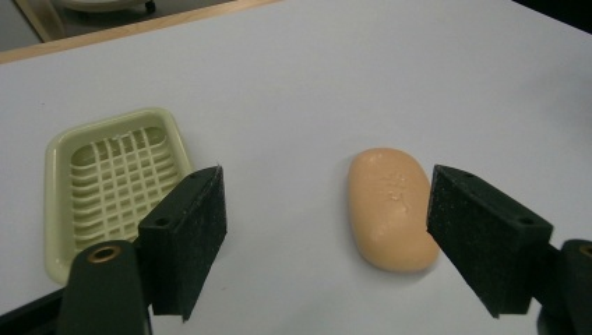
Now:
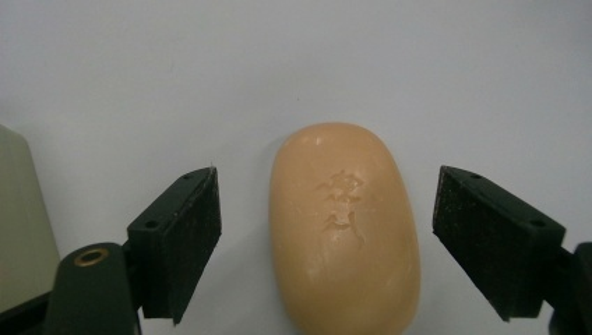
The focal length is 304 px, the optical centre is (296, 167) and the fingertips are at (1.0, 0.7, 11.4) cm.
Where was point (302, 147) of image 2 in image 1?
[368, 158]
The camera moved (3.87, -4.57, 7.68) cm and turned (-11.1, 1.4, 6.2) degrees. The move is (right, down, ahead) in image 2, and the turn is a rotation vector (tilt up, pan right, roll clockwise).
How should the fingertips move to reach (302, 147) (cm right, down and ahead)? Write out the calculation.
In image 1: (368, 158)
Lens distortion: small
With the camera's turn undone = (368, 158) rotated by (11.1, -1.4, -6.2) degrees = (357, 91)
Shift in y = 91 − 147 = -56 px
Pixels from centre = 91 − 167 = -76 px
Depth = (focal length × move down − pixels from centre × move ahead) ÷ shift = (304 × (-4.57) − (-76) × 7.68) ÷ (-56) = (-1389.28 − (-583.68)) ÷ (-56) = -805.6 ÷ (-56) = 14.4 cm
Right of the camera = (x − centre x) × depth ÷ focal length = (302 − 296) × 14.4 ÷ 304 = 0.3 cm
Down from the camera = (y − centre y) × depth ÷ focal length = (147 − 167) × 14.4 ÷ 304 = -0.9 cm
Offset = (right, down, depth) − fingertips = (0.3, -0.9, 14.4) − (1.0, 0.7, 11.4) = (-0.7, -1.6, 3.0) cm
If I closed now, would that point be between the fingertips? no
